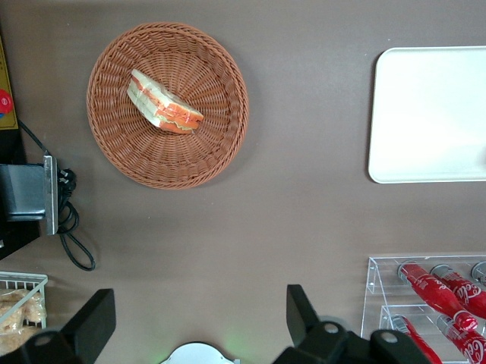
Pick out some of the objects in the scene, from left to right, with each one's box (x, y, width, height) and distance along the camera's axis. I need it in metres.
white wire basket: [0, 271, 48, 57], 0.658 m
packaged bread: [0, 289, 46, 34], 0.642 m
round wicker basket: [87, 23, 161, 166], 0.556 m
packaged bread: [128, 69, 76, 64], 0.470 m
clear plastic bin: [361, 255, 125, 108], 0.692 m
white rectangular tray: [368, 46, 118, 138], 0.592 m
red soda bottle: [398, 262, 80, 69], 0.557 m
red soda bottle: [431, 265, 55, 53], 0.583 m
red soda bottle: [437, 315, 49, 49], 0.469 m

